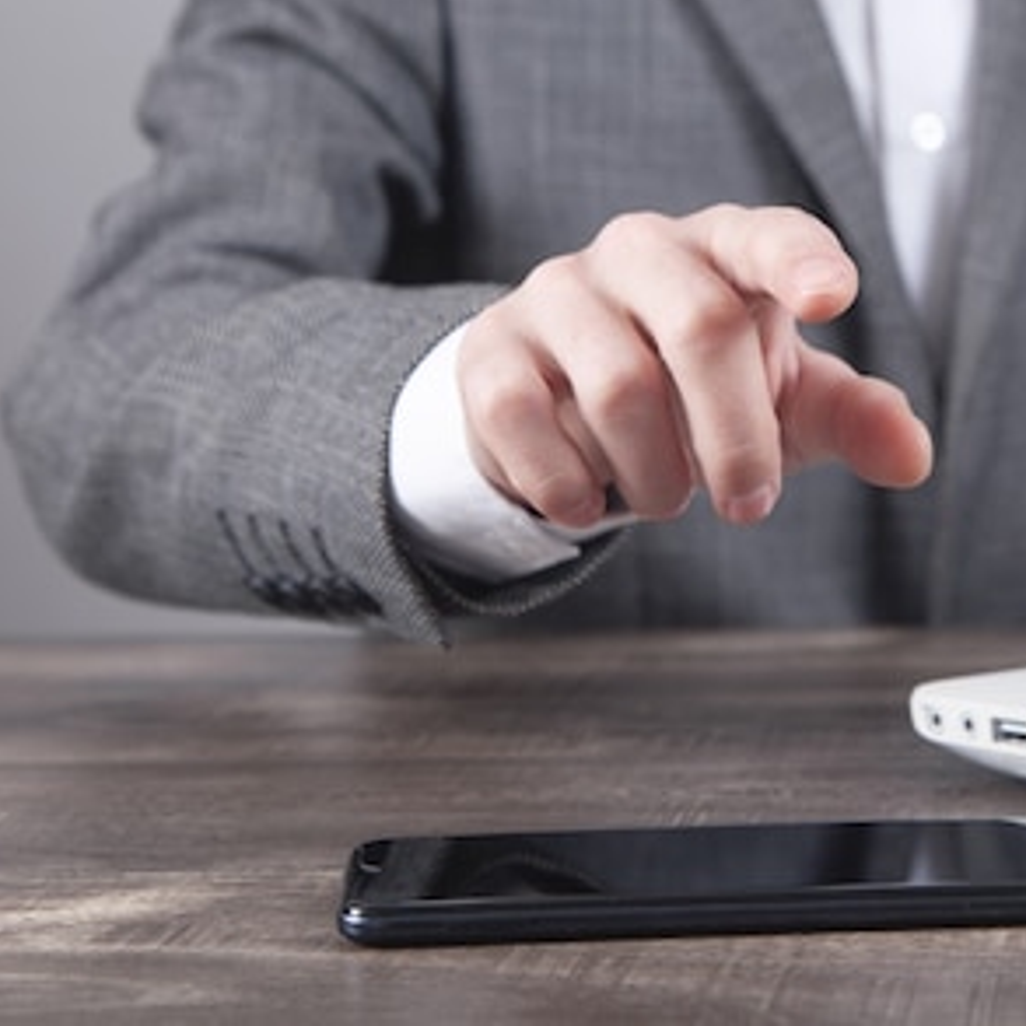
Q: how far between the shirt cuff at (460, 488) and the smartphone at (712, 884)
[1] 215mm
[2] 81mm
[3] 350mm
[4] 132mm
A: 1
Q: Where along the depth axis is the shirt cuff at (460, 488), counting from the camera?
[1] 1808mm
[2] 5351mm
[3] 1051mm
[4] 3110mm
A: 3
